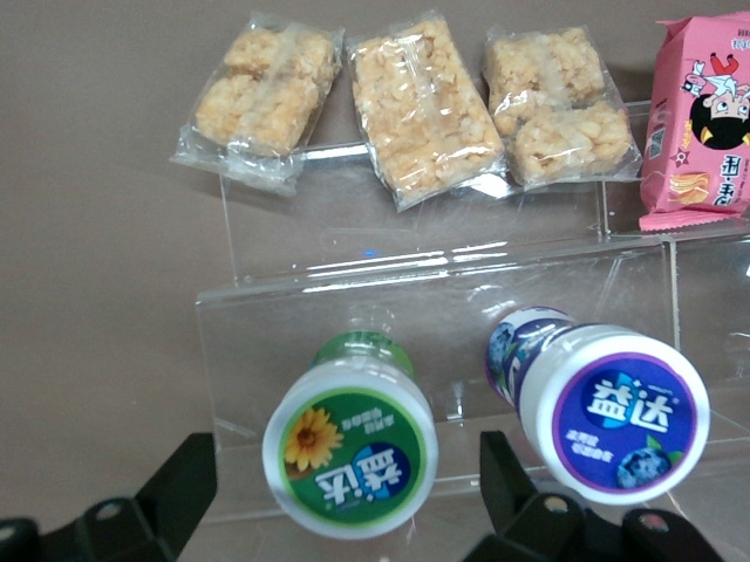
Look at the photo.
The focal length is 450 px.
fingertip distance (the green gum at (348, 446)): 15 mm
